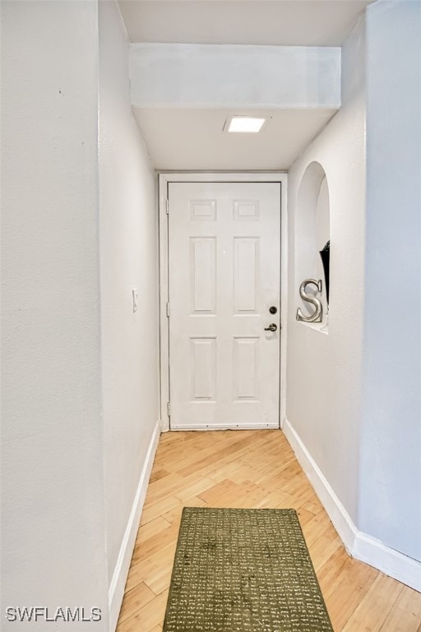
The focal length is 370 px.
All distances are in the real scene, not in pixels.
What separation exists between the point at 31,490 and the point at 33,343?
47 centimetres

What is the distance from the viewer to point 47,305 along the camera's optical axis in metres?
1.15

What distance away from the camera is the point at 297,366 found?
8.70 feet

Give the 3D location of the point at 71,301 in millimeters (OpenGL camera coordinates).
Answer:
(-432, 45, -1156)

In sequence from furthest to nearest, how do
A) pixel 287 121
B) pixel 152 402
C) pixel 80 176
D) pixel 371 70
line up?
pixel 152 402, pixel 287 121, pixel 371 70, pixel 80 176

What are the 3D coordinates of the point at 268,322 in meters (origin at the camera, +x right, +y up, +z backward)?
(0.46, -0.05, -2.96)

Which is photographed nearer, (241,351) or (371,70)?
(371,70)

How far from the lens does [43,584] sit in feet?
3.90

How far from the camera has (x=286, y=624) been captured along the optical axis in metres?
1.30

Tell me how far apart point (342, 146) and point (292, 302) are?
123 centimetres

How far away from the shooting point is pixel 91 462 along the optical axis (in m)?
1.19

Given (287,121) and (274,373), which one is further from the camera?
(274,373)

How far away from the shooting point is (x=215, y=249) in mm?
2887

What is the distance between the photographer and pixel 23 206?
1.13 m

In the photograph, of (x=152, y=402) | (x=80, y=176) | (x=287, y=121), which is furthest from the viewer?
(x=152, y=402)

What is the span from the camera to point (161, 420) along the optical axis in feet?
9.77

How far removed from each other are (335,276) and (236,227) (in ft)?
3.97

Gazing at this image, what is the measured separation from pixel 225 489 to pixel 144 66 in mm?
2257

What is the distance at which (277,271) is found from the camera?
293 centimetres

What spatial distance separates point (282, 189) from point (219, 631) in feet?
8.70

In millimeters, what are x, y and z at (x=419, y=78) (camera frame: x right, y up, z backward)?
(811, 920, -1438)

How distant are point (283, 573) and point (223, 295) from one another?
6.11 ft

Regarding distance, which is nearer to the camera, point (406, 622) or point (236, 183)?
point (406, 622)
